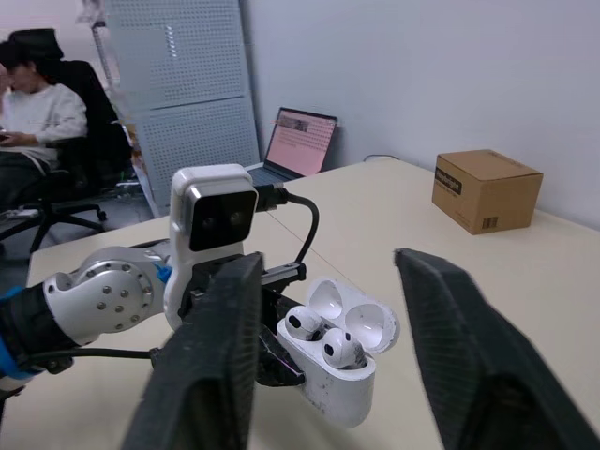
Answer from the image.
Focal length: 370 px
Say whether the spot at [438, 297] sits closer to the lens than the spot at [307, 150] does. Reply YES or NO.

YES

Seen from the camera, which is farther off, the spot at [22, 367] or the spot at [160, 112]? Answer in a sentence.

The spot at [160, 112] is further.

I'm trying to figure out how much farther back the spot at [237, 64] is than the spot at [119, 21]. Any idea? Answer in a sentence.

The spot at [237, 64] is 223 millimeters farther back.

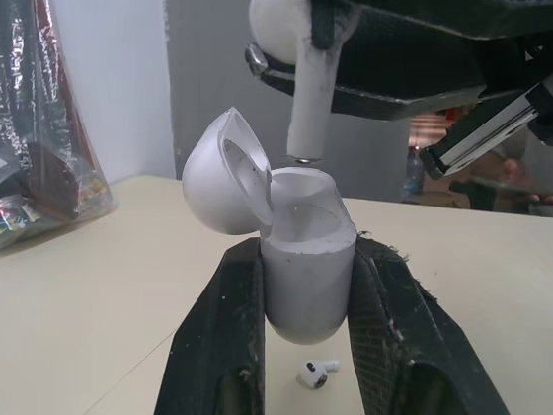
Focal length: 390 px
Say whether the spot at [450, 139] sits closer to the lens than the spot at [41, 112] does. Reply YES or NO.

YES

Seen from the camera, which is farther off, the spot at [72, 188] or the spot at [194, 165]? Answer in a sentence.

The spot at [72, 188] is further.

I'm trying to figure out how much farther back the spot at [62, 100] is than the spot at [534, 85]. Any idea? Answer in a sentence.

The spot at [62, 100] is 411 millimeters farther back.

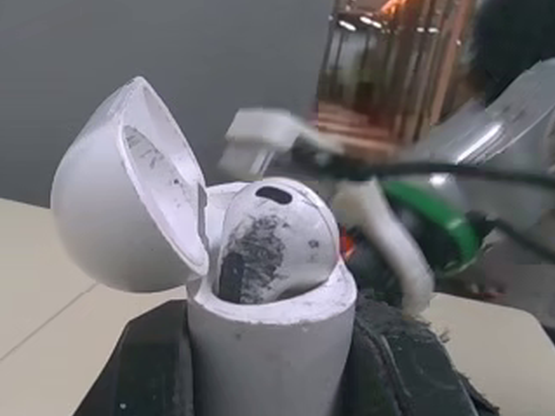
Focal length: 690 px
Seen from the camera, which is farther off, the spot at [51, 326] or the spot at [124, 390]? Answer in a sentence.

The spot at [51, 326] is further.

